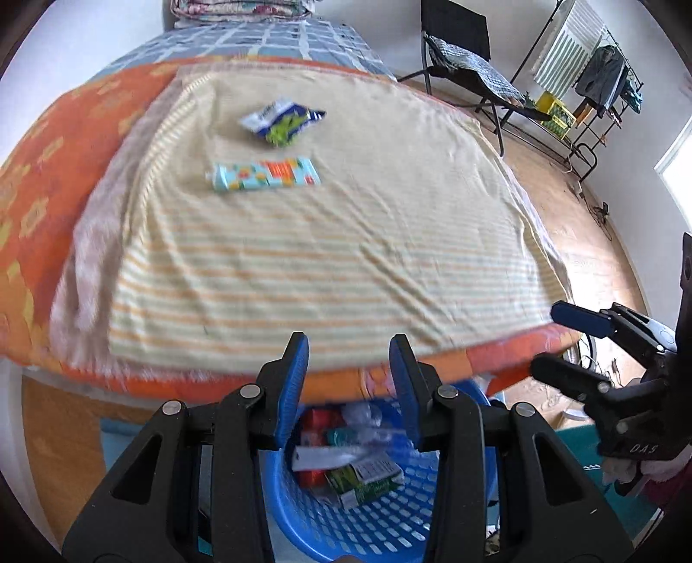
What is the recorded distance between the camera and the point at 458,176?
0.339 m

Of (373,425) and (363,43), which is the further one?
(363,43)

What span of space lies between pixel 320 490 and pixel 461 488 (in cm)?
39.7

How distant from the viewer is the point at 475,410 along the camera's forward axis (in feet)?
0.212

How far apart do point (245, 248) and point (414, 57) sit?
1.965 m

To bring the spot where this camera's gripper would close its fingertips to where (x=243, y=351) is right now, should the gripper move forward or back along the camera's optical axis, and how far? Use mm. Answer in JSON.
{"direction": "forward", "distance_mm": 32}

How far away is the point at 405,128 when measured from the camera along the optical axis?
0.360m

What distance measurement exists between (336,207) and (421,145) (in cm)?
20.5

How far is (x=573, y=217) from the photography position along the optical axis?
1271 millimetres

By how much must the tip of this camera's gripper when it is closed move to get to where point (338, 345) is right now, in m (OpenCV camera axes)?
(-0.006, 0.016, 0.054)

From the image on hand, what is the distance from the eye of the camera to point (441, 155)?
0.352 meters

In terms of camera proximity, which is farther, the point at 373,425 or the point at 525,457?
the point at 373,425

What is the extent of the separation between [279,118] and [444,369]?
0.305 metres

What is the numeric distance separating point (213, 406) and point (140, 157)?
279 mm

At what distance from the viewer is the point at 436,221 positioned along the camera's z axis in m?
0.272

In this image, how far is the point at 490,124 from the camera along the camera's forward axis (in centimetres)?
152.2

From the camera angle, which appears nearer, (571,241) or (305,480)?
(305,480)

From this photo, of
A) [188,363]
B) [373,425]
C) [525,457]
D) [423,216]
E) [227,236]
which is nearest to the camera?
[525,457]

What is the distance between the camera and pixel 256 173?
22.1cm

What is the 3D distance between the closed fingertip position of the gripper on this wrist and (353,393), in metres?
0.066

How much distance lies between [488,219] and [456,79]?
966 millimetres

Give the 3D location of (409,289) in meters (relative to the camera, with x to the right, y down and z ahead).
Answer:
(0.052, 0.013, 0.221)

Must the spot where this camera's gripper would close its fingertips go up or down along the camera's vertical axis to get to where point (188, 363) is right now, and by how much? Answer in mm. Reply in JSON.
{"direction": "down", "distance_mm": 24}

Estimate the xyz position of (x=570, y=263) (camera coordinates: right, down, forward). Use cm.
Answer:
(109.6, -5.0, 96.8)

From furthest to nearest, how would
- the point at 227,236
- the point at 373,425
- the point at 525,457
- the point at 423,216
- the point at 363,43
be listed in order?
the point at 363,43 → the point at 373,425 → the point at 423,216 → the point at 227,236 → the point at 525,457

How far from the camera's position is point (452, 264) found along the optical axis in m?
0.251

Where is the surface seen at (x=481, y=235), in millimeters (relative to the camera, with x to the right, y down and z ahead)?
(161, -45, 289)
